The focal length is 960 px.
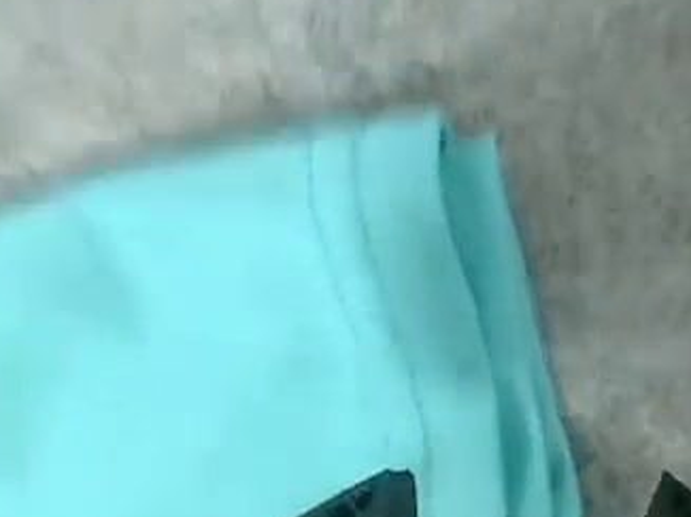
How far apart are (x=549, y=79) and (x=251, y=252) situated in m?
0.051

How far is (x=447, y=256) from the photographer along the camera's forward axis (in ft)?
0.463

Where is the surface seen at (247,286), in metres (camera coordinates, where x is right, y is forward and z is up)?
(-0.014, 0.144, -0.004)

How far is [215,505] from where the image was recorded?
0.481 feet

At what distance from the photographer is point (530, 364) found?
5.77 inches

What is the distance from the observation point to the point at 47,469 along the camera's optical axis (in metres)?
0.150

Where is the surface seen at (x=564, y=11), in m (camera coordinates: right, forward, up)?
(0.032, 0.142, 0.036)

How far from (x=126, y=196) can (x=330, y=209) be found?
3.1 cm

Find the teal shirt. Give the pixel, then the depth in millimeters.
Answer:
(98,475), 149 millimeters

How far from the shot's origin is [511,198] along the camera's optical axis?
0.478 feet

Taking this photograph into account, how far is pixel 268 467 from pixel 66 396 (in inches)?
1.25

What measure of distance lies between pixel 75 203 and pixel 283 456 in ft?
0.163

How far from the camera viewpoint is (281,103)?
0.488 ft

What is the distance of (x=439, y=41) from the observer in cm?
14.5

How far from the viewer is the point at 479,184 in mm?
145
